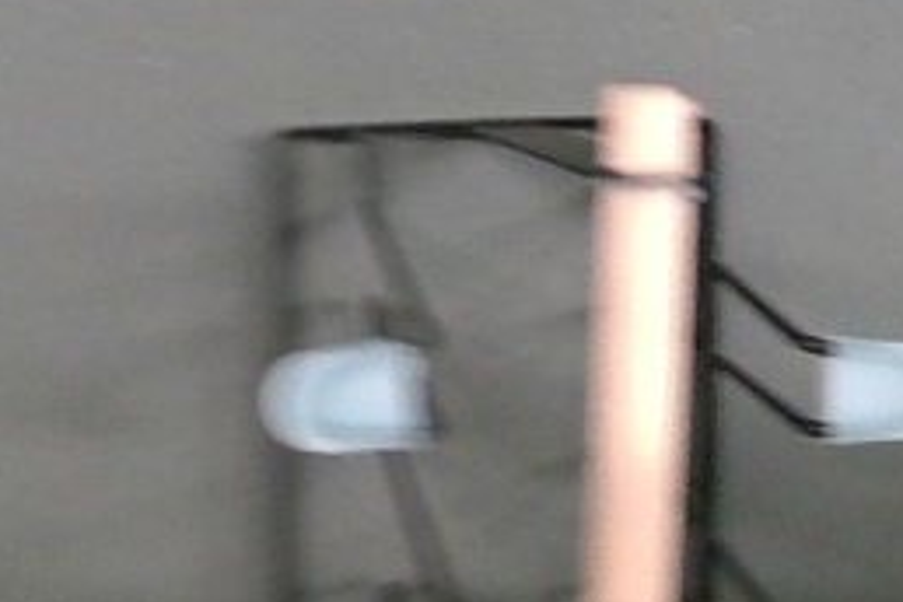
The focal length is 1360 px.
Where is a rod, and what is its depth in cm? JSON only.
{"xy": [631, 530], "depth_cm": 22.5}
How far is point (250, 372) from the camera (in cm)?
41.4
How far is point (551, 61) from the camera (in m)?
0.41
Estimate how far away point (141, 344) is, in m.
0.41
